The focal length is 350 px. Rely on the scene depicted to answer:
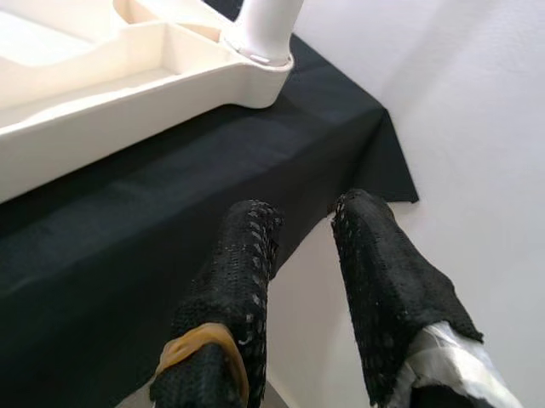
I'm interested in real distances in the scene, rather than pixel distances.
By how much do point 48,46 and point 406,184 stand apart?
330 millimetres

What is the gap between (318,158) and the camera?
0.915ft

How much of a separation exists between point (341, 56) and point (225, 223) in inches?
12.48

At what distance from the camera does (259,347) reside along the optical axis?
0.201 feet

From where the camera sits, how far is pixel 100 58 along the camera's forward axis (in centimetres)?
22.0

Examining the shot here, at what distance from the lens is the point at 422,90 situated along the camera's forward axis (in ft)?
1.042

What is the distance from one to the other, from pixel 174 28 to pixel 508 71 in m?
0.261

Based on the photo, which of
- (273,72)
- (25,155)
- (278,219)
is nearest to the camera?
(278,219)

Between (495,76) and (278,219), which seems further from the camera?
(495,76)

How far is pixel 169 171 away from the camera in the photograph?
198 mm

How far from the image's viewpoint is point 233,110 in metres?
0.260

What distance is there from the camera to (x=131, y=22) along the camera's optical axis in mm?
256

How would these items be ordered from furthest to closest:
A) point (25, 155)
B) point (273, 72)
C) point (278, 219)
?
1. point (273, 72)
2. point (25, 155)
3. point (278, 219)

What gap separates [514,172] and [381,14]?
0.601 feet

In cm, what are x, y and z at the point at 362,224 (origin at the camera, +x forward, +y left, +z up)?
(7.8, -2.0, -0.6)

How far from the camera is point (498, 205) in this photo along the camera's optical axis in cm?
31.5

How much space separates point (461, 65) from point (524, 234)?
0.525 feet

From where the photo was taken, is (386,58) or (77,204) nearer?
(77,204)

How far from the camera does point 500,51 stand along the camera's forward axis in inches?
10.82

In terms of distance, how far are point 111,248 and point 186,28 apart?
0.176m

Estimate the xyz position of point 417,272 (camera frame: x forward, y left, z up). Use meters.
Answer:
(0.063, -0.027, -0.014)

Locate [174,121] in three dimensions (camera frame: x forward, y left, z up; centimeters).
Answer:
(22.0, 6.3, 4.9)

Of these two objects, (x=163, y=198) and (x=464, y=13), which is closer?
(x=163, y=198)
